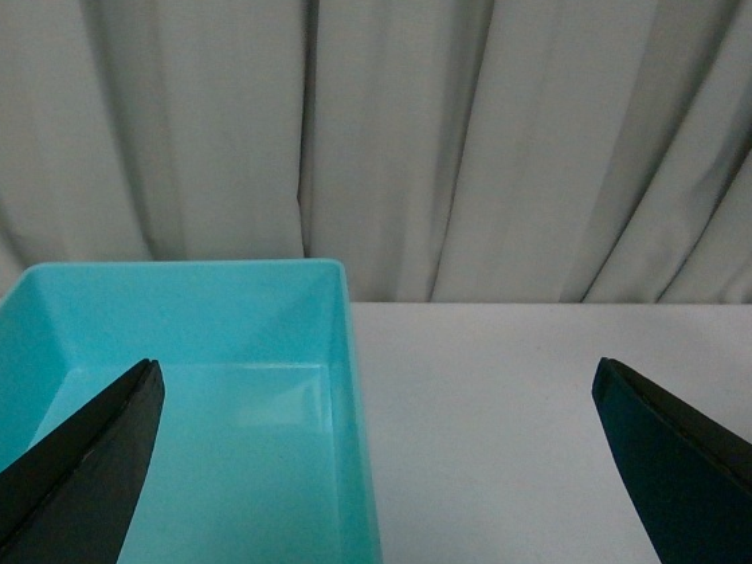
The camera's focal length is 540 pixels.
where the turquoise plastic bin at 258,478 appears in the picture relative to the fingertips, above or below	Below.
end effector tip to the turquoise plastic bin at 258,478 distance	29.8 centimeters.
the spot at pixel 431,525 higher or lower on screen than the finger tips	Lower.
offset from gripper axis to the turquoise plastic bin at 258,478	5.2 centimeters left / 24.6 centimeters down.
